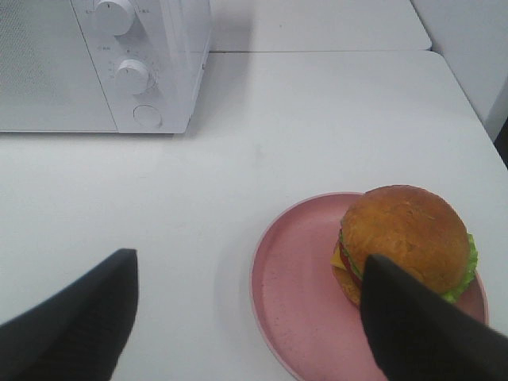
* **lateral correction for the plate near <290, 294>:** Right
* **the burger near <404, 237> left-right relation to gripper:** Right
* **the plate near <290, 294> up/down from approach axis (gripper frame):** Down 164 millimeters
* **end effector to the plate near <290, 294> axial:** 207 millimeters
